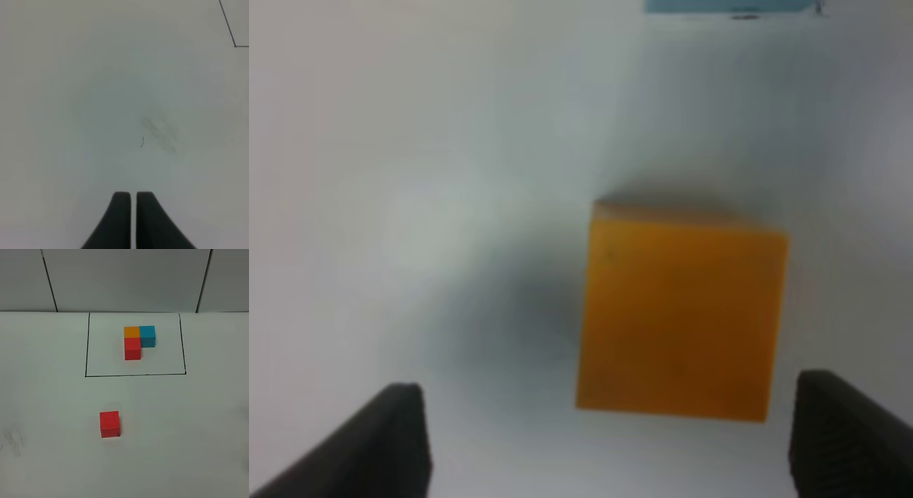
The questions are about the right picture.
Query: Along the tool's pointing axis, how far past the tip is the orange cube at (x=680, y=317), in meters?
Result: 0.014 meters
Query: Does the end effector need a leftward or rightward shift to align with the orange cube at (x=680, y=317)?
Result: right
